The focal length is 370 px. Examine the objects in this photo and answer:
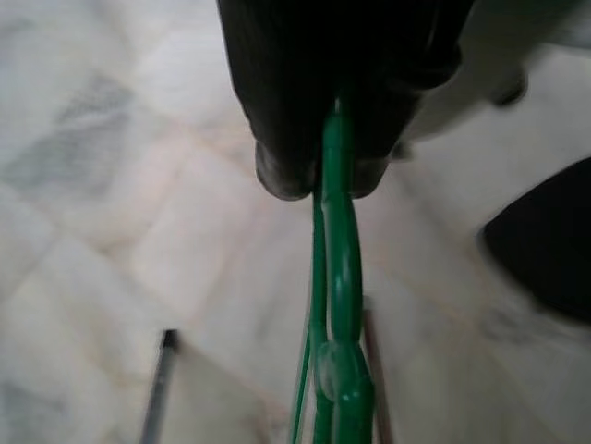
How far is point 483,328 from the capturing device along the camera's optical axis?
1.928 ft

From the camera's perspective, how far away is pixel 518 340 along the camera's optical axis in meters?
0.589

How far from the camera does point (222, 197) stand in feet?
1.955

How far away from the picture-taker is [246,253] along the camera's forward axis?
23.46 inches

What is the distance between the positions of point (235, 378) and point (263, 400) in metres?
0.057

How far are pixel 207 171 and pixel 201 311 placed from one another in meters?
0.225

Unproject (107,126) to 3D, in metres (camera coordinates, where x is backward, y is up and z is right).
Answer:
(-0.604, 0.171, -0.311)

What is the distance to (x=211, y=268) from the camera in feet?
1.956

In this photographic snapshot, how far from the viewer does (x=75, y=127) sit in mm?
610

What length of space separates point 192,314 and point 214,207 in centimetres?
17.7

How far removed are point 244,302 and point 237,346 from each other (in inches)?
2.84

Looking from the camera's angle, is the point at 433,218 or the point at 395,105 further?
the point at 433,218

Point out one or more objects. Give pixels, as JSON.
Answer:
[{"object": "green hanger", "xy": [338, 278]}]

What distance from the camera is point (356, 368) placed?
6.7cm

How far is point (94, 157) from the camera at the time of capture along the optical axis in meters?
0.602

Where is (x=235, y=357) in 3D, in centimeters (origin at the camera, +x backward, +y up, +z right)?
(-59.3, -20.5, -9.6)

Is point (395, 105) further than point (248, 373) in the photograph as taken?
No
